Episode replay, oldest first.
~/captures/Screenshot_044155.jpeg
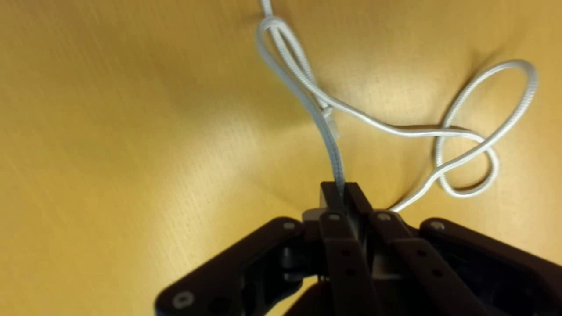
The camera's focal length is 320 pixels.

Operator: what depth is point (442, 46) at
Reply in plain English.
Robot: The estimated depth of point (442, 46) from the camera is 26.9 cm.
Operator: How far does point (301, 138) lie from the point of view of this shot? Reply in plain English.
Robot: Point (301, 138) sits 29.3 cm from the camera.
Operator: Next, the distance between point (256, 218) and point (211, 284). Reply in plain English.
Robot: distance from point (256, 218) to point (211, 284) is roughly 23.3 cm
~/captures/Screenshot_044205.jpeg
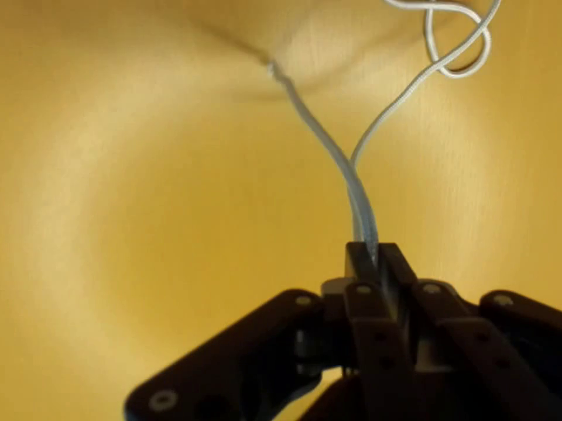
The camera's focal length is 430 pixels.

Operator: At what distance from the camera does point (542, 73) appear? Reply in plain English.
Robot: Looking through the camera, point (542, 73) is about 43.1 cm away.
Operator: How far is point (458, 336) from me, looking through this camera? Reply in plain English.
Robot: The depth of point (458, 336) is 9.7 cm.
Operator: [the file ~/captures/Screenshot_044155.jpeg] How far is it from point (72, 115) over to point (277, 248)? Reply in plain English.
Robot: Straight-line distance, point (72, 115) to point (277, 248): 25.8 cm.
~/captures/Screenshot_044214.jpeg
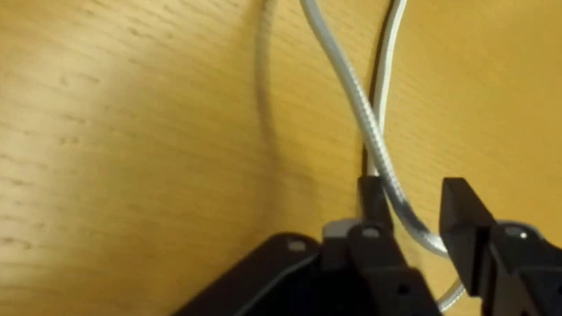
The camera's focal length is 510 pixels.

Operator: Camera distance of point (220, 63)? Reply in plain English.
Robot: Looking through the camera, point (220, 63) is about 18.2 cm away.
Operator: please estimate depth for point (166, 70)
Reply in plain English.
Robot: Point (166, 70) has a depth from the camera of 16.7 cm.
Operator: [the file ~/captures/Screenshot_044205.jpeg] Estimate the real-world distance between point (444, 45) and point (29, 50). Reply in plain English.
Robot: A string stretched from point (444, 45) to point (29, 50) would measure 36.5 cm.
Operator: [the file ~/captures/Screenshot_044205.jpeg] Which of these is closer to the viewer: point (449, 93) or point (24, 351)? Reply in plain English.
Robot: Point (449, 93) and point (24, 351) differ in depth, and the closer of them is point (449, 93).
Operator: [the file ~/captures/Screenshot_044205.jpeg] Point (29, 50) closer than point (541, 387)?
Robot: Nope
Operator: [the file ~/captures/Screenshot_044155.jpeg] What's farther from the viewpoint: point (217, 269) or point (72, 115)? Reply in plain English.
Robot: Between point (217, 269) and point (72, 115), the more distant from the lens is point (72, 115).
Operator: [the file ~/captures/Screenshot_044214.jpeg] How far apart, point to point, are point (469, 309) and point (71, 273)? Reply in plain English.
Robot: Point (469, 309) and point (71, 273) sit about 19.9 cm from each other.
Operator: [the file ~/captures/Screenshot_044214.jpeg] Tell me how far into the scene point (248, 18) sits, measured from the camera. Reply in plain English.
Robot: Looking through the camera, point (248, 18) is about 19.2 cm away.
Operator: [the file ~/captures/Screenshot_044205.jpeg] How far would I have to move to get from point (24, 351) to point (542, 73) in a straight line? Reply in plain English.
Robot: Between point (24, 351) and point (542, 73), the distance is 65.0 cm.
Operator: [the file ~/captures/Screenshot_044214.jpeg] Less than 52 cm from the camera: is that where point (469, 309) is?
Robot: Yep
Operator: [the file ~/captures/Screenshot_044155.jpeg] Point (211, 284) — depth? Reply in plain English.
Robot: From where the picture was taken, point (211, 284) is about 9.0 cm away.
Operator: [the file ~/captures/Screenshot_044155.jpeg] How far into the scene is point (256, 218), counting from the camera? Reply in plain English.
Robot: The depth of point (256, 218) is 32.1 cm.
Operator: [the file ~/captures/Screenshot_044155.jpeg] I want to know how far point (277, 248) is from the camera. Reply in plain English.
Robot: The camera's distance to point (277, 248) comes out to 10.9 cm.
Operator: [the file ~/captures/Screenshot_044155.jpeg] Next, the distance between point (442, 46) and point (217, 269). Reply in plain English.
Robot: Straight-line distance, point (442, 46) to point (217, 269): 26.4 cm.
